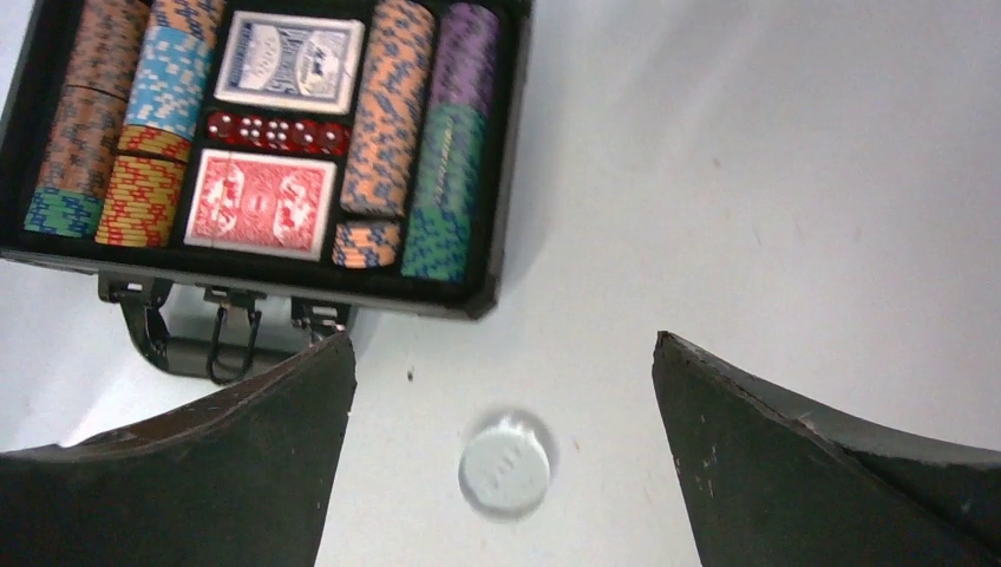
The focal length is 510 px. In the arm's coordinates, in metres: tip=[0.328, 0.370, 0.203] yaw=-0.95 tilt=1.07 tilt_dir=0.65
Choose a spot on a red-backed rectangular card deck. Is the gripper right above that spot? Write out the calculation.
Red-backed rectangular card deck: pixel (259, 213)
Where the gripper would land: (520, 365)
Gap right in the picture ≈ -0.166 m
Gap up in the picture ≈ 0.094 m
Picture right, in the arm's axes = (cos(yaw), sin(yaw)) = (cos(-0.95), sin(-0.95)) = (0.582, -0.813)
Picture up, in the arm's axes = (-sin(yaw), cos(yaw)) = (0.813, 0.582)
Move = gap right × picture right + gap up × picture up = -0.166 × (0.582, -0.813) + 0.094 × (0.813, 0.582) = (-0.020, 0.190) m
Target = tip + move = (0.328, 0.370) + (-0.020, 0.190) = (0.308, 0.560) m
Distance to move = √((-0.020)² + 0.190²) = 0.191 m
Lined up (within 0.02 m)? 0.191 ≥ 0.02, so no
